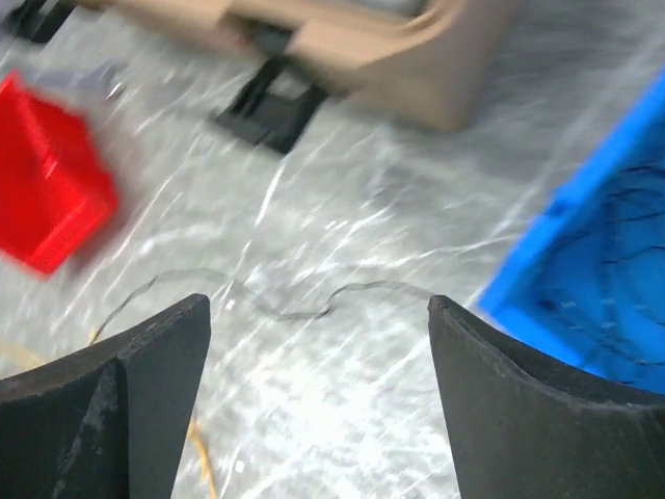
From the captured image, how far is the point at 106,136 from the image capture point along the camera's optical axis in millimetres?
511

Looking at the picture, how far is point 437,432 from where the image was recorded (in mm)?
336

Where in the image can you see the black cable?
[187, 276]

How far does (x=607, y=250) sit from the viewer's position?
302mm

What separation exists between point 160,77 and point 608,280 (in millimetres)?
467

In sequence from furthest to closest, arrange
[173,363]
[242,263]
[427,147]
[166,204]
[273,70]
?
[166,204]
[242,263]
[427,147]
[273,70]
[173,363]

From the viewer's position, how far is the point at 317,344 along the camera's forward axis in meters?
0.382

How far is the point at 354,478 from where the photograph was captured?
0.357 meters

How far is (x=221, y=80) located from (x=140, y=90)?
0.110 meters

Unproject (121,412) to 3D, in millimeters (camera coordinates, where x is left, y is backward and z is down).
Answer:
(42, -89, 32)

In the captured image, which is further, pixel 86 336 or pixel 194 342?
pixel 86 336

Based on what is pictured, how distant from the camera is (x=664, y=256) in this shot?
289 mm

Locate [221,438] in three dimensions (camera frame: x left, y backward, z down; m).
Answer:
(0.100, -0.408, 0.171)

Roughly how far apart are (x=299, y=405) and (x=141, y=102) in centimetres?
36.5

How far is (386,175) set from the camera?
37.5 cm

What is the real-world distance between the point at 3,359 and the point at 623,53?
0.697 meters

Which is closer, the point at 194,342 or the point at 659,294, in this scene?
the point at 194,342

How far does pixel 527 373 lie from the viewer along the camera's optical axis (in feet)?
0.267
